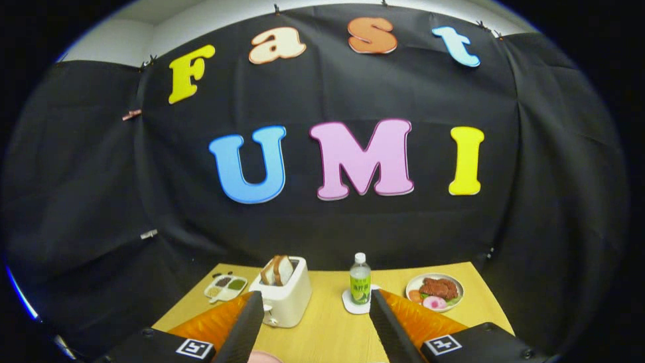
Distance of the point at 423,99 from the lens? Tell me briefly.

69.1 cm from the camera.

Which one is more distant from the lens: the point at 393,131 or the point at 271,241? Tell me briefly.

The point at 271,241.

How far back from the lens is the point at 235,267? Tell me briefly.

About 90.4 cm.

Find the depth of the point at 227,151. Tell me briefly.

Estimated at 80.7 cm.

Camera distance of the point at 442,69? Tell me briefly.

About 65.1 cm from the camera.

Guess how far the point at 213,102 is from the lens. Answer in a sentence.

The depth is 77.1 cm.

